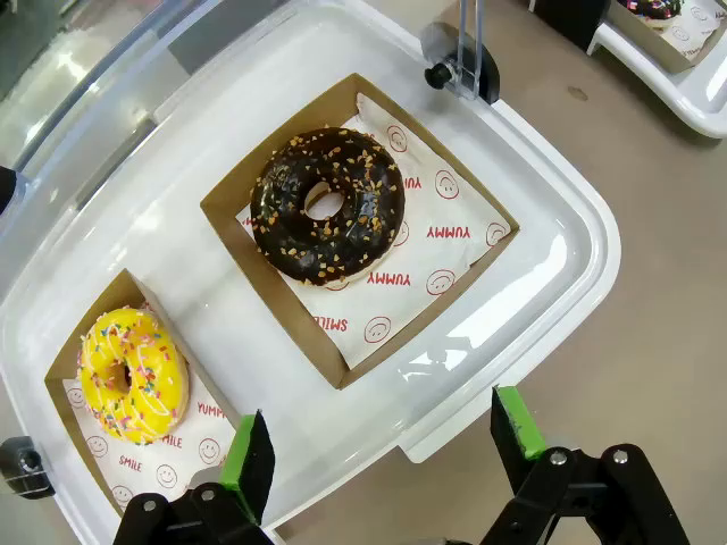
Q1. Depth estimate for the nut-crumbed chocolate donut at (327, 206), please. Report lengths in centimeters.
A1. The nut-crumbed chocolate donut at (327, 206) lies at roughly 24.3 centimeters from the camera.

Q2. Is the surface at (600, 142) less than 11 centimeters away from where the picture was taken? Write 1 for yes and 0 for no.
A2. 0

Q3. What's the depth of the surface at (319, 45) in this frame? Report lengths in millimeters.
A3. The surface at (319, 45) has a depth from the camera of 269 millimeters.

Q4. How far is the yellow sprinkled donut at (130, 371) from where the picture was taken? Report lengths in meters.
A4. The yellow sprinkled donut at (130, 371) sits 0.244 meters from the camera.

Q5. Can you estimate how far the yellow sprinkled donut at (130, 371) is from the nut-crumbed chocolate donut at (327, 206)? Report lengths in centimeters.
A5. The actual distance between the nut-crumbed chocolate donut at (327, 206) and the yellow sprinkled donut at (130, 371) is close to 17.4 centimeters.

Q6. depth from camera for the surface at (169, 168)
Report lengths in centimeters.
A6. From the viewpoint of this photo, the surface at (169, 168) is 28.2 centimeters away.

